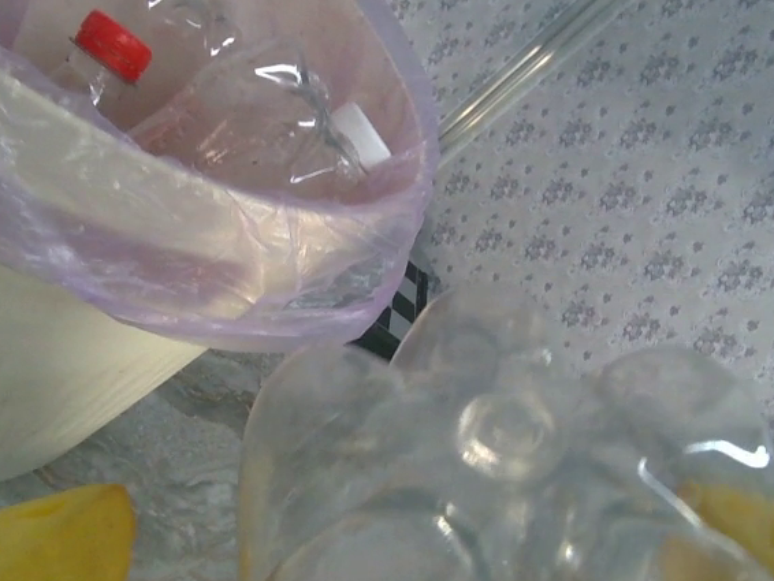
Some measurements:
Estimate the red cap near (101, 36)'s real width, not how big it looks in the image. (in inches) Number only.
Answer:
0.7
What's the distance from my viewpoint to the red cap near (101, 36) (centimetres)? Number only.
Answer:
23.6
